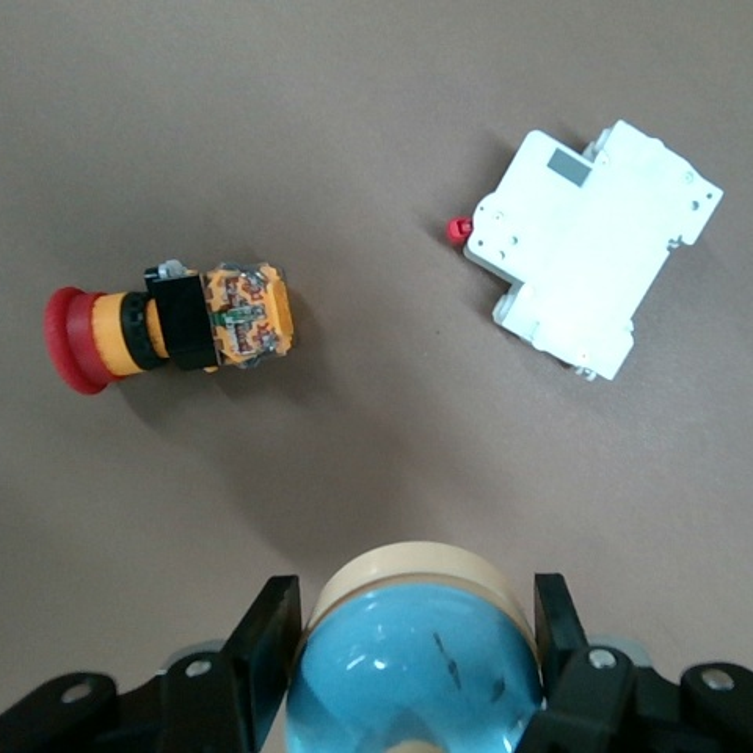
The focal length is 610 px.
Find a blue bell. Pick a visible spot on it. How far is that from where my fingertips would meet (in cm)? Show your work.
Where the fingertips would meet: at (415, 599), depth ~ 16.4 cm
Blue bell: at (414, 659), depth ~ 12.3 cm
Forward = object depth - fingertip depth = 12.3 - 16.4 = -4.1 cm
Right of the fingertips ~ 0.3 cm
Down from the fingertips ~ -0.2 cm
Straight-line distance = sqrt(forward**2 + right**2 + down**2) = sqrt((-4.1)**2 + 0.3**2 + (-0.2)**2) = 4.1 cm
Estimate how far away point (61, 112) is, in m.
0.22
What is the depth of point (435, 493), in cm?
24.6
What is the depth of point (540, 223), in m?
0.20
